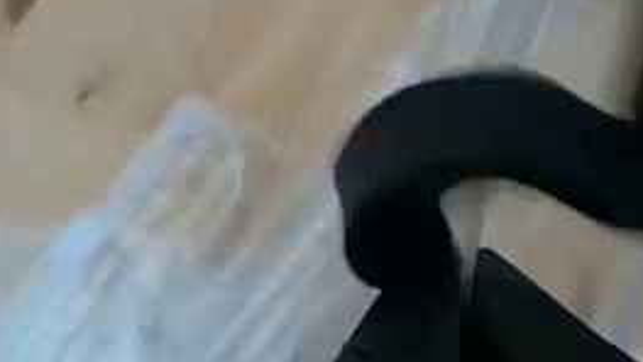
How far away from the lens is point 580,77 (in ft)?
0.814

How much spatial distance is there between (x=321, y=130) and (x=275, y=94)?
0.71 inches

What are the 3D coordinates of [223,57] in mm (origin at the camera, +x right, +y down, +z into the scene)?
(-29, -37, 239)

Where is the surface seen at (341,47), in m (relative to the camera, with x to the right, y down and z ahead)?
(0.006, -0.041, 0.244)

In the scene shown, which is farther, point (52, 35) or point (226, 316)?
point (52, 35)

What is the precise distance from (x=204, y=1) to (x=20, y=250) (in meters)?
0.092

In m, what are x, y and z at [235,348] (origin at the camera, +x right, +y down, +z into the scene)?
(-0.021, 0.042, 0.202)

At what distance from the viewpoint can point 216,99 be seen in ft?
0.763

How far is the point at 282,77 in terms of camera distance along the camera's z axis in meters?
0.238

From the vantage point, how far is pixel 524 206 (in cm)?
22.8

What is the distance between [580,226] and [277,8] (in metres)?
0.114

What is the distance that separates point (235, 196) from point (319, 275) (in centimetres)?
3.2

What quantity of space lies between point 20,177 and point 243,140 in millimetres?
59

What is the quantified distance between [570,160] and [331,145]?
0.144 meters

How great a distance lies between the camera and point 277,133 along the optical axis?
230 millimetres

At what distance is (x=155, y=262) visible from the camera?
209 mm

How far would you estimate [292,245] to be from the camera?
21.5cm

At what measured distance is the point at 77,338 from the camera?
19.9 centimetres

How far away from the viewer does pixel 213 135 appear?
22.7 centimetres

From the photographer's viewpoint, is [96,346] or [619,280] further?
[619,280]
